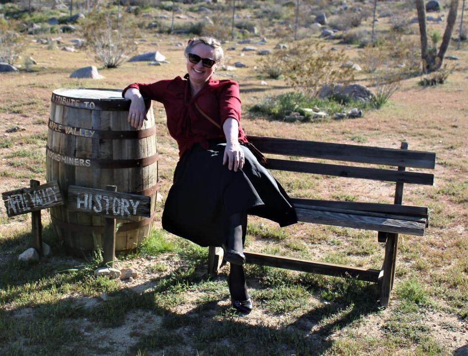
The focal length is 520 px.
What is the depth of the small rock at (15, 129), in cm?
727.0
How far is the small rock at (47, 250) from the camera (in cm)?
397.7
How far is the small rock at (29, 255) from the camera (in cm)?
383.8
